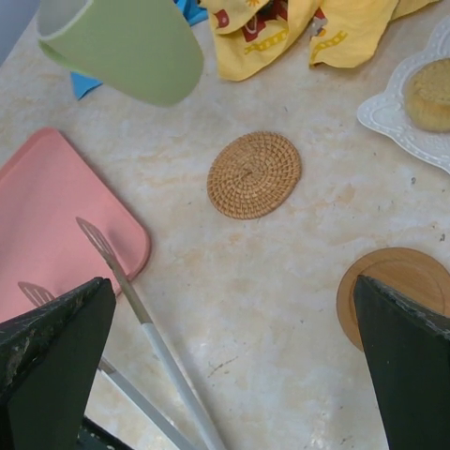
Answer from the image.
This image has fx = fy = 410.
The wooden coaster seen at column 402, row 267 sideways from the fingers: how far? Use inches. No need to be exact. Should be 5 inches to the right.
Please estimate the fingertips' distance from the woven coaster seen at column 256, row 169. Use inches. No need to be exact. Estimated at 11 inches.
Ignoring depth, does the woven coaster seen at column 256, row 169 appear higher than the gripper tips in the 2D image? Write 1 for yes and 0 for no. 1.
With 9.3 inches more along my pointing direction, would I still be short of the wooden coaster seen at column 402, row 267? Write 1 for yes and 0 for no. 0
